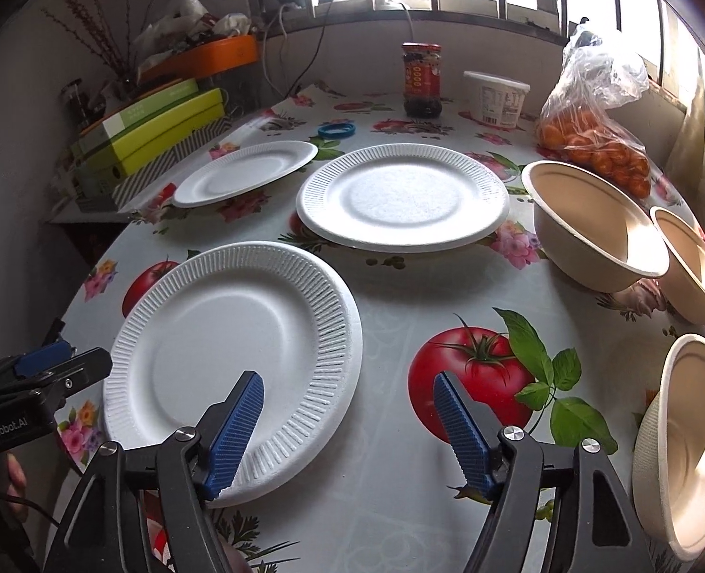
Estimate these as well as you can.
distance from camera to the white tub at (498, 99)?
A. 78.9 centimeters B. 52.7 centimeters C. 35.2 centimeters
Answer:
C.
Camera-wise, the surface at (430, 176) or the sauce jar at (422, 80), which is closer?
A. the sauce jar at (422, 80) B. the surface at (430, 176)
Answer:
B.
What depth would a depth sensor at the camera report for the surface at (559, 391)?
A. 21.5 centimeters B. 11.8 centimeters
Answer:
B.
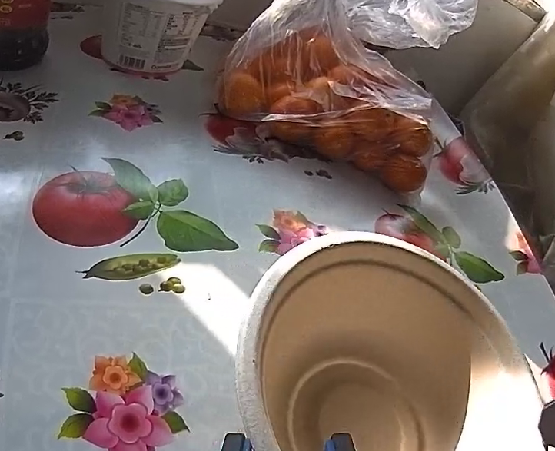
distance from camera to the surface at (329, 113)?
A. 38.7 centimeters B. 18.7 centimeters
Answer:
A.
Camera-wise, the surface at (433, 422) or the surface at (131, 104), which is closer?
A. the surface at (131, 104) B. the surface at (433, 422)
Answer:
B.
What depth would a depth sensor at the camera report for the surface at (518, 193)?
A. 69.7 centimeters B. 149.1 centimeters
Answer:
A.
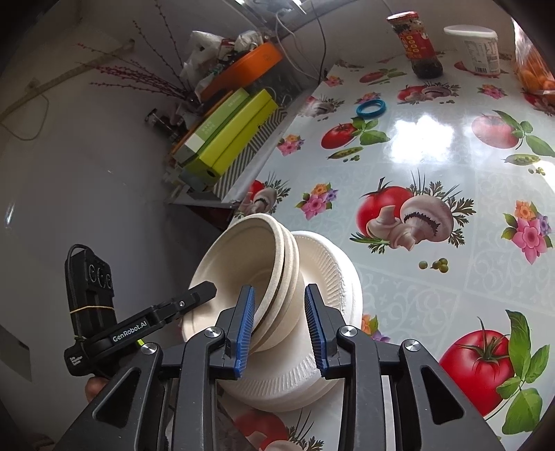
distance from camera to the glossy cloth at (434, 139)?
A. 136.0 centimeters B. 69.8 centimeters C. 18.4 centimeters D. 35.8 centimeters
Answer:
C.
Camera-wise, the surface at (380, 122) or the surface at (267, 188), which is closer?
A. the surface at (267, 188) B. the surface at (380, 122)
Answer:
B.
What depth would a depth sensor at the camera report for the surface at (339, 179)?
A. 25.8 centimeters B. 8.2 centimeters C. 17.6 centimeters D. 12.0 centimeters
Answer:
A.
